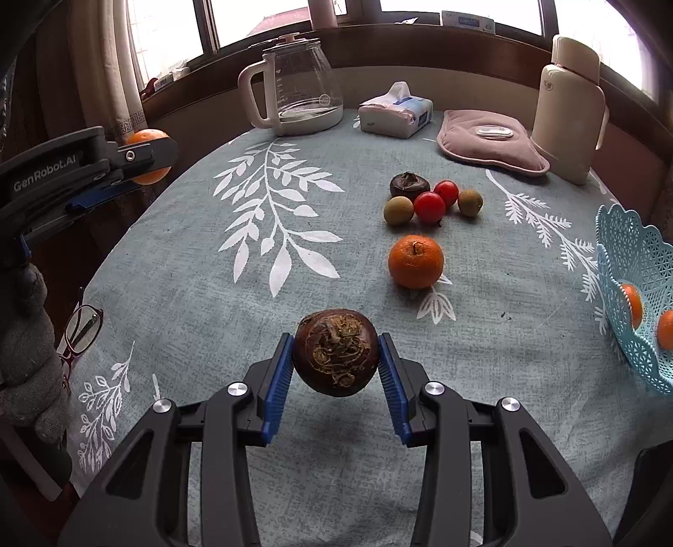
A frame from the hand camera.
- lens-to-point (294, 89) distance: 39.9 cm
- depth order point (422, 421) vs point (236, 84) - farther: point (236, 84)
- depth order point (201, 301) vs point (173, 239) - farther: point (173, 239)
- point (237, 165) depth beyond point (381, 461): 25.2 cm
